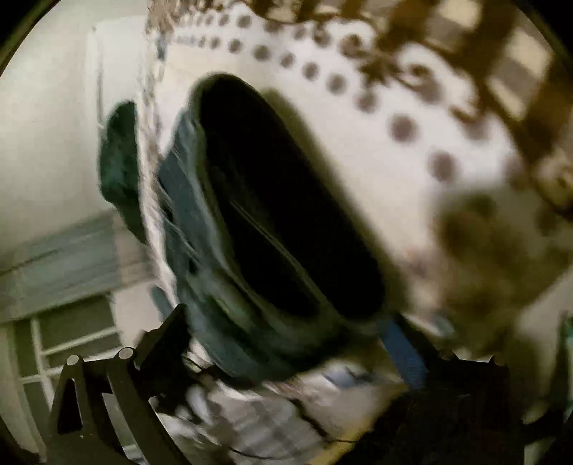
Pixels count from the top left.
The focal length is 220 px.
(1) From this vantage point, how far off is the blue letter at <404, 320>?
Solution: I can't see the blue letter here.
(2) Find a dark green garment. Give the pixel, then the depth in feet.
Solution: <118, 165>, 3.4ft
